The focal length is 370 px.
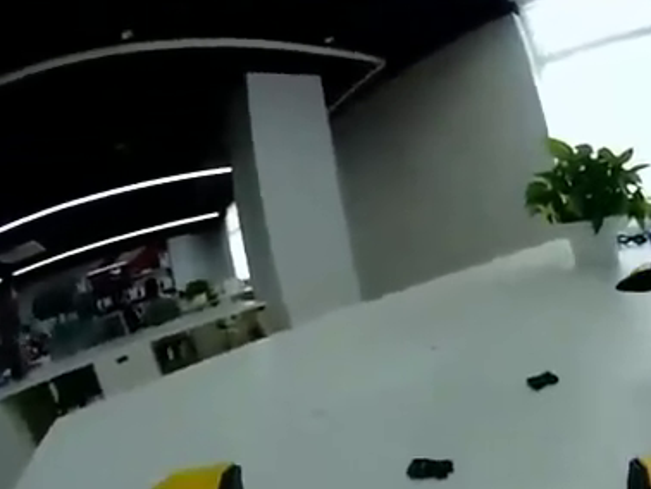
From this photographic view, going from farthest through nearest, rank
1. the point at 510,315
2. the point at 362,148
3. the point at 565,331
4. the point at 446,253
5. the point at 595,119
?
1. the point at 362,148
2. the point at 446,253
3. the point at 595,119
4. the point at 510,315
5. the point at 565,331

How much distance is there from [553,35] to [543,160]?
0.989 meters

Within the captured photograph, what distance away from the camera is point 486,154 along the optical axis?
247.4 centimetres

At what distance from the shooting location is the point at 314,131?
2.845m

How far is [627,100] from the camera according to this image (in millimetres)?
1584

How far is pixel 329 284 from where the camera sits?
2743 mm

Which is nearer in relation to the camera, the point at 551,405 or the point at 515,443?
the point at 515,443

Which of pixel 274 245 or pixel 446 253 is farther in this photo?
pixel 446 253

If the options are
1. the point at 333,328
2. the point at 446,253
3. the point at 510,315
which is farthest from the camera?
the point at 446,253

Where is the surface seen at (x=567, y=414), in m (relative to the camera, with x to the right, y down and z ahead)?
(0.191, 0.136, 0.223)

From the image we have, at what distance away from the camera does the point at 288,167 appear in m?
2.716

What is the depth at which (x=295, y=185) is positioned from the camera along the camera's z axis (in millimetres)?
2720

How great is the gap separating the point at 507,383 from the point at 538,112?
7.845 ft

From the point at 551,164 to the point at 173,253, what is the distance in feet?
17.726

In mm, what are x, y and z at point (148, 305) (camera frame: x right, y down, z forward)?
(-1940, 556, 3585)

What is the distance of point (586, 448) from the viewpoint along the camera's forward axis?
0.173m

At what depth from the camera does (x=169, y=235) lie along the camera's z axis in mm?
5455

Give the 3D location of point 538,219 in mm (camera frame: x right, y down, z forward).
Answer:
(1430, -211, 2197)

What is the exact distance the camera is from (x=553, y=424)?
0.218m

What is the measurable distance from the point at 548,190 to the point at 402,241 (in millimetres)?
2496

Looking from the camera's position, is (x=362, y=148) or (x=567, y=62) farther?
(x=362, y=148)

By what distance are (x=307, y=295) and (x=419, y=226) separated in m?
1.194

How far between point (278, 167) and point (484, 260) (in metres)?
1.720
